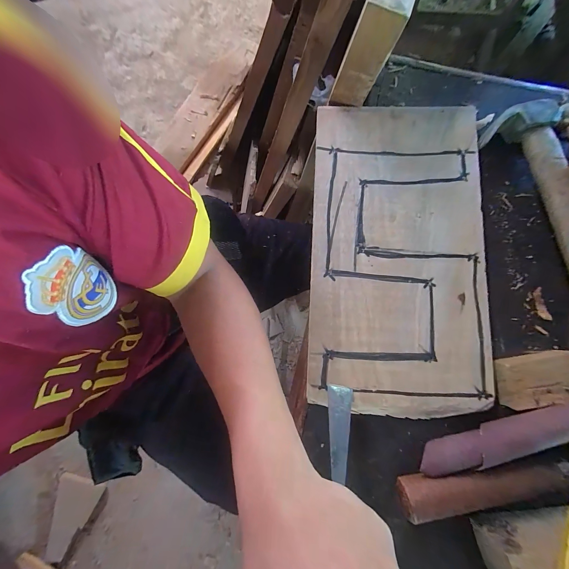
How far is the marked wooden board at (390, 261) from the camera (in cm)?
27.1
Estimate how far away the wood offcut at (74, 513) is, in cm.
88.6
